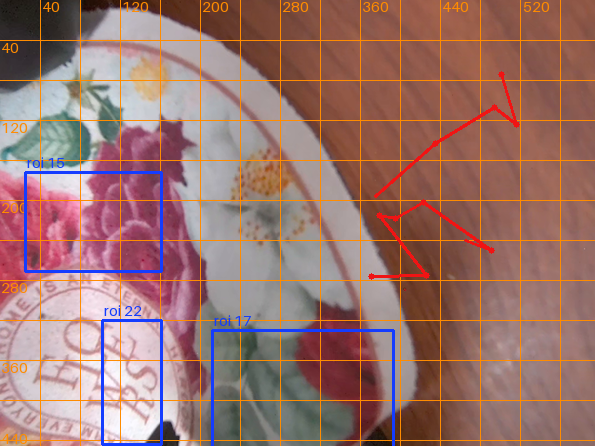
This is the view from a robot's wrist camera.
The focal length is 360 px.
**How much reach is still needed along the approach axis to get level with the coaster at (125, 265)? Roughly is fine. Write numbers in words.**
Twenty-two millimetres

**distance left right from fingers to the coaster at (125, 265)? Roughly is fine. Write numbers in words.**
Left: forty millimetres

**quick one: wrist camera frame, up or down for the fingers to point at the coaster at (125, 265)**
Up

